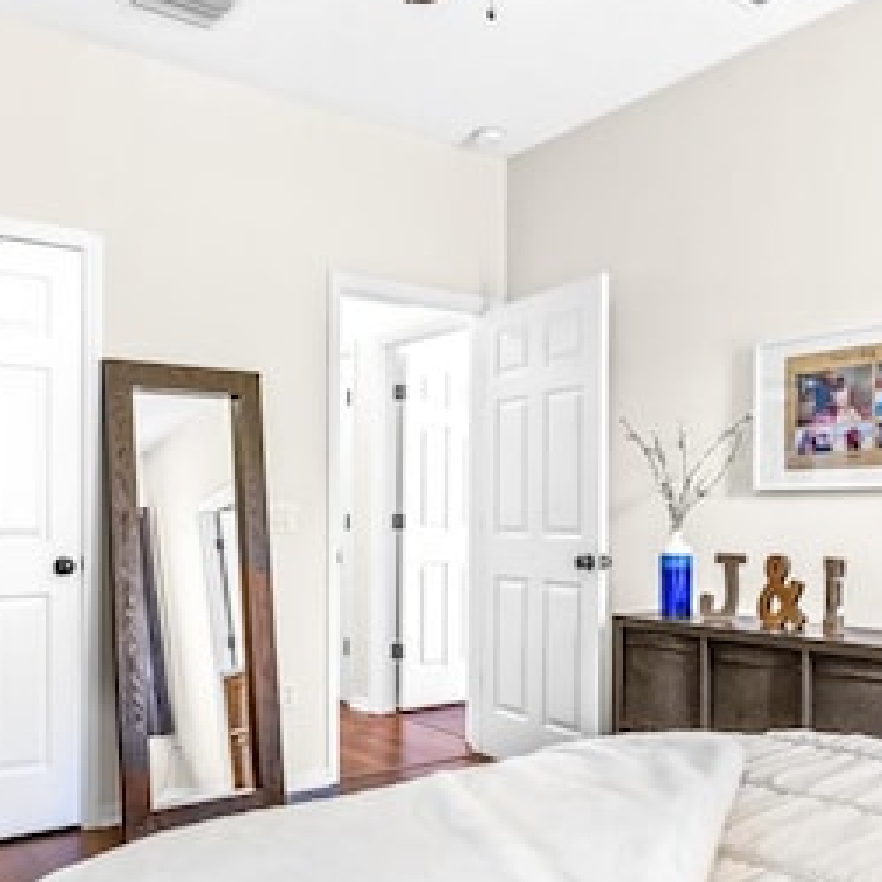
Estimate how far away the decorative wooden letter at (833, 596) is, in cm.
315.4
